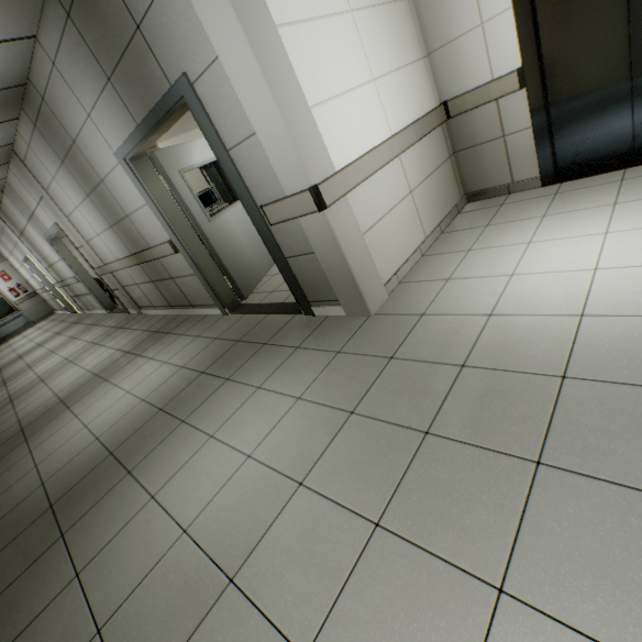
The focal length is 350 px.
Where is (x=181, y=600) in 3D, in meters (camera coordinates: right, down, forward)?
(-0.63, 1.27, 1.61)

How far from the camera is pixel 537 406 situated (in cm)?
160

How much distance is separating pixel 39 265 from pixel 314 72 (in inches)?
475

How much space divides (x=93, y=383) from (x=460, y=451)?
4968 millimetres

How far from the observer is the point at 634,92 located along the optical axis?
115 inches

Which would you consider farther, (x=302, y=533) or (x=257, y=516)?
(x=257, y=516)

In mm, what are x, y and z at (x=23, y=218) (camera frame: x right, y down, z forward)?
(-6930, -2403, 8429)

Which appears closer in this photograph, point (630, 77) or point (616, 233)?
point (616, 233)

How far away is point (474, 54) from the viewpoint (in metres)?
3.35

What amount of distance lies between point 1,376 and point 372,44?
1023 centimetres

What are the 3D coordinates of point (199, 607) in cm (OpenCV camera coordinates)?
(-53, 125, 155)

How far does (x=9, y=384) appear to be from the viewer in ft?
24.0

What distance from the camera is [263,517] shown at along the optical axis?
1787 mm

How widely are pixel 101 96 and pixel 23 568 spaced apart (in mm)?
3906

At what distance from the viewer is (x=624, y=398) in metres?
1.45

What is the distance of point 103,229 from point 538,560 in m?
6.52

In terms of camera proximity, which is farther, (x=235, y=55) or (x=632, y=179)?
(x=632, y=179)

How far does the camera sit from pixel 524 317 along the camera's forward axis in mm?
2131

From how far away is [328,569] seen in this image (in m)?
1.43

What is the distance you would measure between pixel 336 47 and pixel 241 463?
307cm

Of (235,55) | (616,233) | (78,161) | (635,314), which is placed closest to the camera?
(635,314)

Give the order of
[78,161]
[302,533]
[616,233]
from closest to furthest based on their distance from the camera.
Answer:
[302,533] < [616,233] < [78,161]

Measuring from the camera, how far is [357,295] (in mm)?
2929
